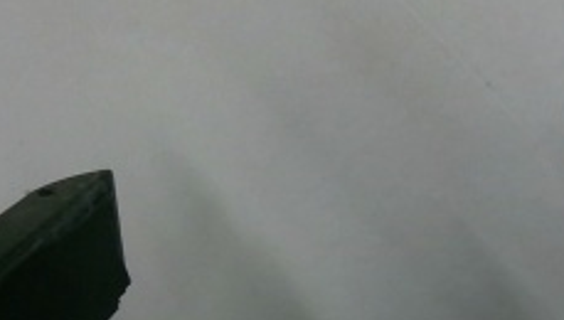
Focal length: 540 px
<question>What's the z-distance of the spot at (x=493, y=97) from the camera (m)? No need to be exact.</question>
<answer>The camera sees the spot at (x=493, y=97) at a depth of 0.14 metres.</answer>
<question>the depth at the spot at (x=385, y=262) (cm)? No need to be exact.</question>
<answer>The spot at (x=385, y=262) has a depth from the camera of 13 centimetres.</answer>
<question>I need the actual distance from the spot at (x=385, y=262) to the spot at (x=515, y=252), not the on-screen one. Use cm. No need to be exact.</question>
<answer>From the spot at (x=385, y=262) to the spot at (x=515, y=252) it is 3 centimetres.</answer>
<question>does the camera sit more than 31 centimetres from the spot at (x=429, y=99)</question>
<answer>No.</answer>
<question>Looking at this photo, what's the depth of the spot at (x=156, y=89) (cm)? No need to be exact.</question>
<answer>The spot at (x=156, y=89) sits 15 centimetres from the camera.</answer>
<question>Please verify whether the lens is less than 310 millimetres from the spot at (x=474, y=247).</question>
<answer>Yes.</answer>
